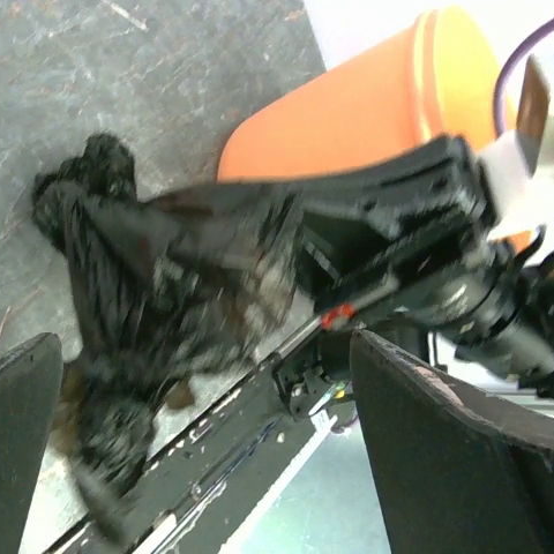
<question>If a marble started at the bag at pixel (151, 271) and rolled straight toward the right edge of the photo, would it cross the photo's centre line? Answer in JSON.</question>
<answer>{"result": "yes"}</answer>
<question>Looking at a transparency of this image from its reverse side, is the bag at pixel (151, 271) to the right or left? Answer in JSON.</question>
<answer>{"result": "right"}</answer>
